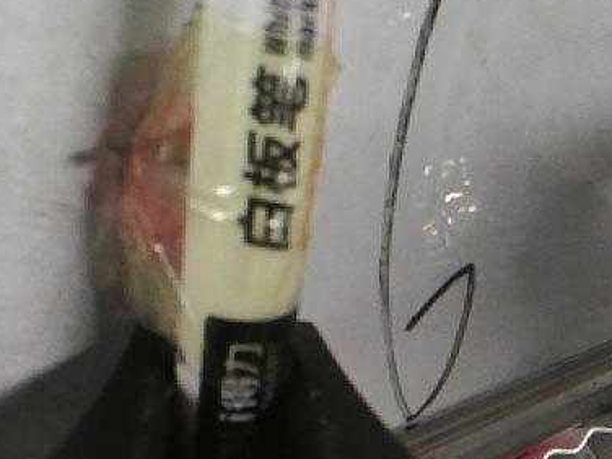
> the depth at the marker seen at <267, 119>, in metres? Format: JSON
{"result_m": 0.100}
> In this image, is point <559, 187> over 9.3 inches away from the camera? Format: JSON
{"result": false}
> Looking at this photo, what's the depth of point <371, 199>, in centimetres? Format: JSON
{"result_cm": 14.9}
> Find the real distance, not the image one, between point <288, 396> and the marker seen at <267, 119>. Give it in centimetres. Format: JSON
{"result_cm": 3.3}
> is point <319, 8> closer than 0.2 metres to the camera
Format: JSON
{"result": true}
